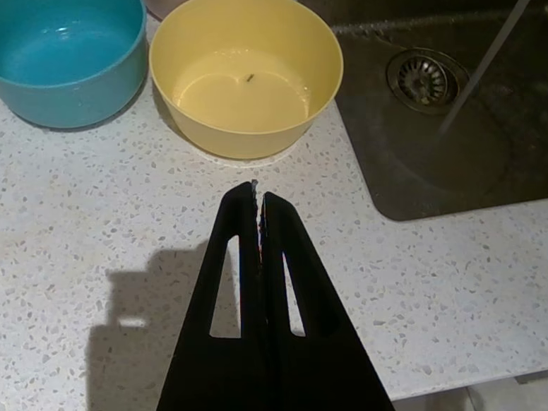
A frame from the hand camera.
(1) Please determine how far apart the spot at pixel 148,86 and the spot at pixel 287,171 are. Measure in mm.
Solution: 121 mm.
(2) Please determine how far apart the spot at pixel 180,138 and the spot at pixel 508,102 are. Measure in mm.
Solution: 245 mm.
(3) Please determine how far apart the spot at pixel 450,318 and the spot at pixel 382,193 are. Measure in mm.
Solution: 87 mm.
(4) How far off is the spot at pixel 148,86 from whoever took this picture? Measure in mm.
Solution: 335 mm.
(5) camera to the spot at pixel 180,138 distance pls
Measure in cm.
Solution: 31.8 cm.
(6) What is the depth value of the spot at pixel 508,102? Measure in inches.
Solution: 14.6 in.
